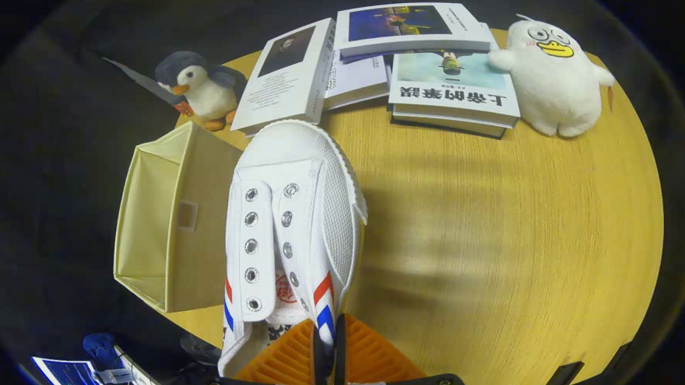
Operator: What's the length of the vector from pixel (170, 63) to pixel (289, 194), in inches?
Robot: 17 inches
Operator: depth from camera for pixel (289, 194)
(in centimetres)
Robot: 14 centimetres
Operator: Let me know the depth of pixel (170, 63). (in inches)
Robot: 13 inches
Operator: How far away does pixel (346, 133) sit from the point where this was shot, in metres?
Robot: 0.40 metres
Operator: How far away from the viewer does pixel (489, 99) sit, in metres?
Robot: 0.27 metres
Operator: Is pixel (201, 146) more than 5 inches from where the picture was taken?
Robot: yep
